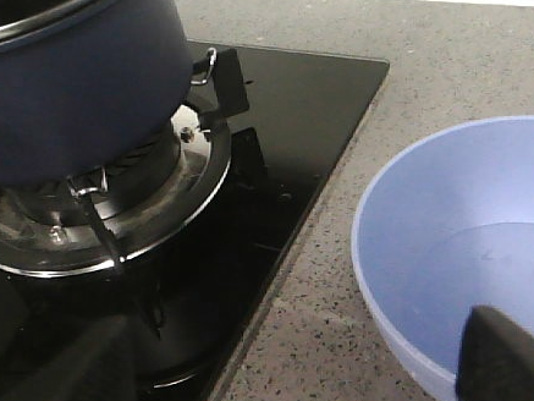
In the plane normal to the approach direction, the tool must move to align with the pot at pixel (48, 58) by 10.9 centimetres to the left and 3.3 centimetres up.
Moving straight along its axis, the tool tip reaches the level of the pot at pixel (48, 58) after 17.0 centimetres.
